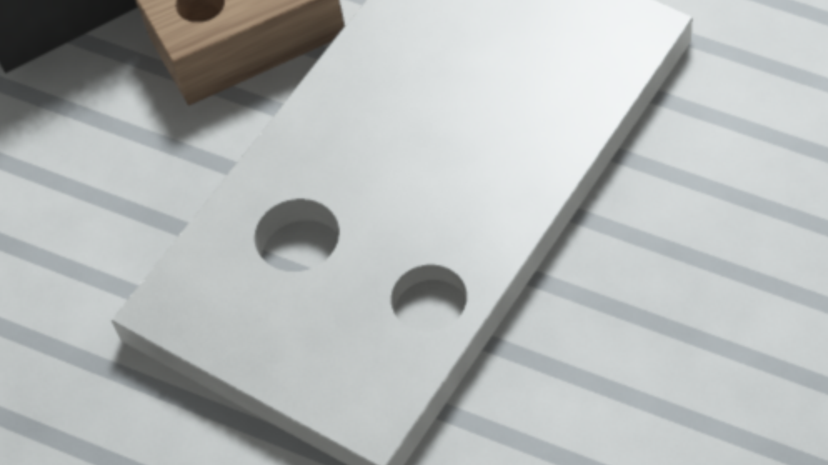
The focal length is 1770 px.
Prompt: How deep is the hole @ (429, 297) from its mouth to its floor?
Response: 0.4 inches

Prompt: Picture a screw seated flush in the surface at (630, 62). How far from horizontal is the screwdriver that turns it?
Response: 90 degrees

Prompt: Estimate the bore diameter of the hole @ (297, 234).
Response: 1.2 inches

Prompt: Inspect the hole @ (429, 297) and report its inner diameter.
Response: 1.1 inches

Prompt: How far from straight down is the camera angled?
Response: 32 degrees

